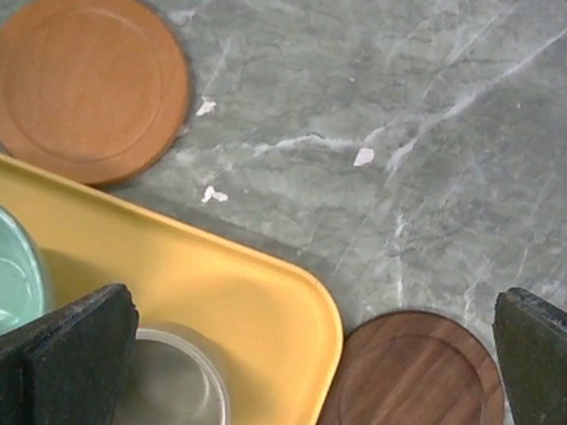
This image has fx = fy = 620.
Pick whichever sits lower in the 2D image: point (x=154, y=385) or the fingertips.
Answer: point (x=154, y=385)
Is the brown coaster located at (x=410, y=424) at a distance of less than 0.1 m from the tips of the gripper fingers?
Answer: no
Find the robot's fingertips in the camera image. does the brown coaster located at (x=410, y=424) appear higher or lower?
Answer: lower
